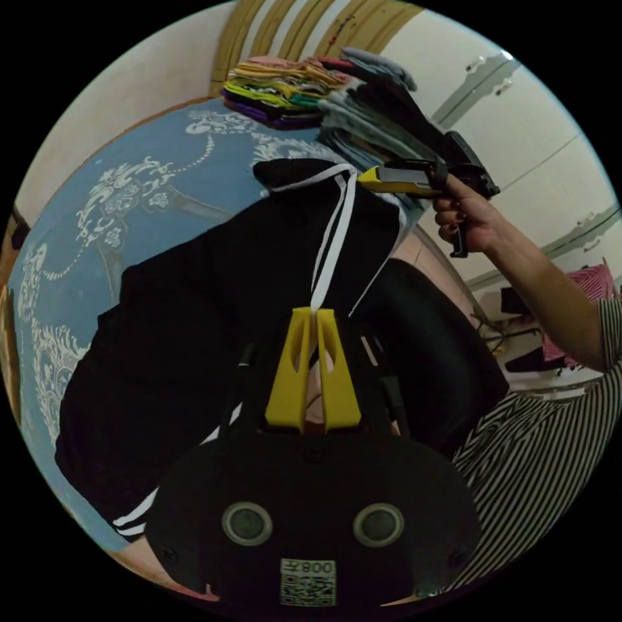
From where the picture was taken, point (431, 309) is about 10.2 in away.
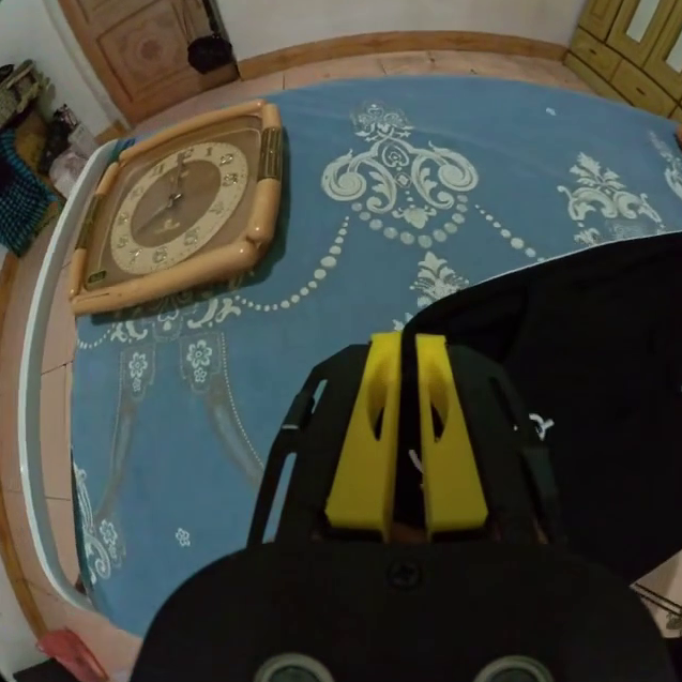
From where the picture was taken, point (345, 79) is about 20.2 in away.
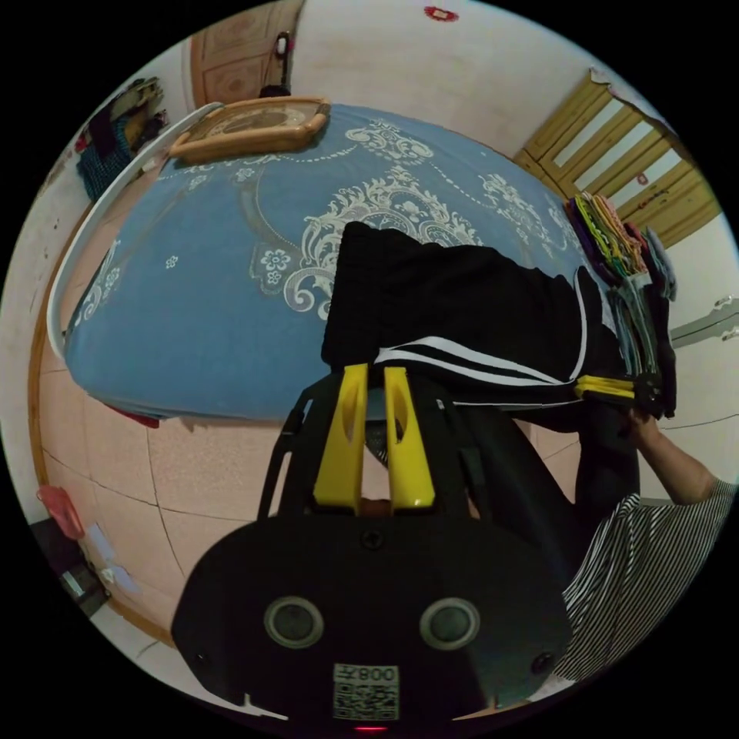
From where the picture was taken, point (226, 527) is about 22.5 in away.
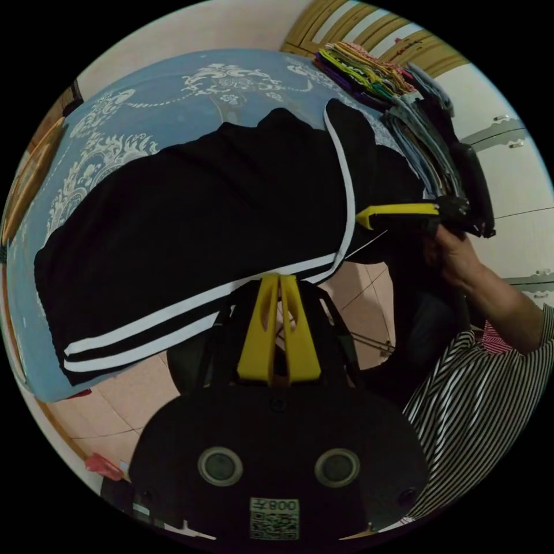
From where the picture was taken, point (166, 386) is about 17.7 in away.
